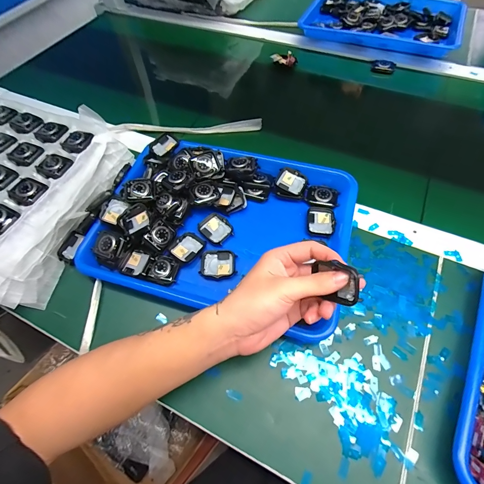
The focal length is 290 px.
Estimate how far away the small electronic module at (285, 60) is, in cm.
62.2
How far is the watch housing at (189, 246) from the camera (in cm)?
38.6
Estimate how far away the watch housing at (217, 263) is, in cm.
37.4
